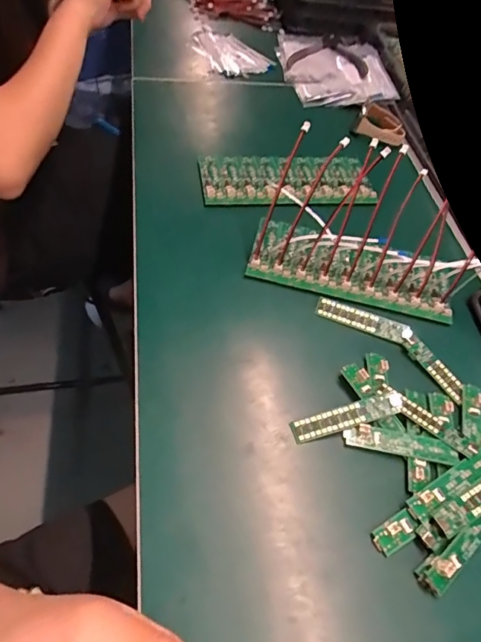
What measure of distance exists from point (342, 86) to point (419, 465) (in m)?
0.550

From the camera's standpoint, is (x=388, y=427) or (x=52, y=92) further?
(x=52, y=92)

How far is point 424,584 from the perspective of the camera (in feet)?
0.972

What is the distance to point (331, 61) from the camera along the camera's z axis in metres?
0.697

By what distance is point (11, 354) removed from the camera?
1.004m

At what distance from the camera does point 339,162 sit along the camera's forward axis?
22.04 inches

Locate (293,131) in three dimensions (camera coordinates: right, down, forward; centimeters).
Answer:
(7.4, -26.4, 63.7)

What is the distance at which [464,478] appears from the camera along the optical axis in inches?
13.09

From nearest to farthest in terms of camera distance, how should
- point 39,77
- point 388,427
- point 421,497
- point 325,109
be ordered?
1. point 421,497
2. point 388,427
3. point 39,77
4. point 325,109

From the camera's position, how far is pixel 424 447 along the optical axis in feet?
1.133

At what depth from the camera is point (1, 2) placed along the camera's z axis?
71.6 cm

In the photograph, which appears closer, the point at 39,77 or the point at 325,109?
the point at 39,77

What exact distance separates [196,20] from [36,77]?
42.3 centimetres

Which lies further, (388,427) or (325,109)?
(325,109)

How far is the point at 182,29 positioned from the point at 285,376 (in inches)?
24.10

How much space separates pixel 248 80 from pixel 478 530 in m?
0.616

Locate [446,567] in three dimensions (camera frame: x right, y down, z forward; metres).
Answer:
(0.131, 0.158, 0.292)

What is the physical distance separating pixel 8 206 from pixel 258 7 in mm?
569

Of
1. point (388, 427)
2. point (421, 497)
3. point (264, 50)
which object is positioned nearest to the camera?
point (421, 497)

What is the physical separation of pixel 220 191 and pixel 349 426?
285mm

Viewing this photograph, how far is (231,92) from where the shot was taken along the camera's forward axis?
64.0 cm

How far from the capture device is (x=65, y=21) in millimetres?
473

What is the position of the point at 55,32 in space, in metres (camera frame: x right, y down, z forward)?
(-0.191, -0.298, 0.473)
